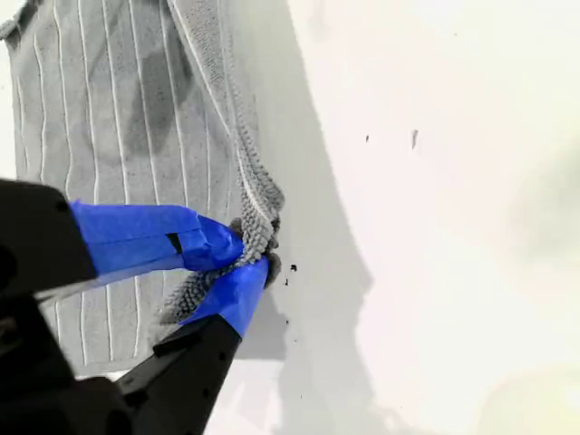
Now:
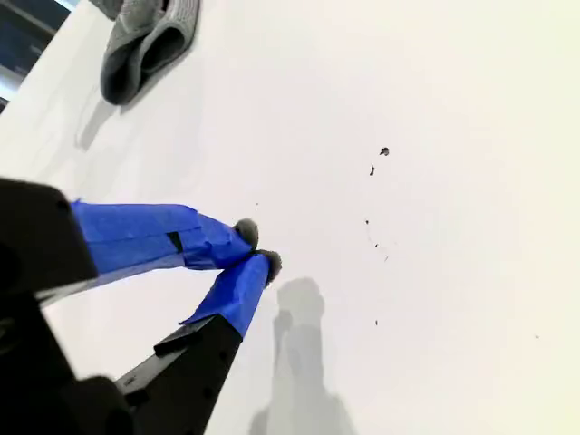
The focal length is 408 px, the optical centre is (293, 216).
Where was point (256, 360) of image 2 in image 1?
[221, 413]
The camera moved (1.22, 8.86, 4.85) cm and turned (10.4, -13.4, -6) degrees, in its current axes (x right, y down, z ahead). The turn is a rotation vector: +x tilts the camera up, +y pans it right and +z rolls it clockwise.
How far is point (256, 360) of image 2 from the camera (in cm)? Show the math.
In image 1: (221, 413)
Lens distortion: small
Without the rotation = (221, 413) rotated by (-10.4, 13.4, 6) degrees = (289, 504)
Parallax in y = 504 − 360 = 144 px
Pixels from centre = 504 − 216 = 288 px
Depth = (focal length × move down − pixels from centre × move ahead) / parallax = (408 × 8.86 − 288 × 4.85) / 144 = (3614.88 − 1396.8) / 144 = 2218.08 / 144 = 15.4 cm
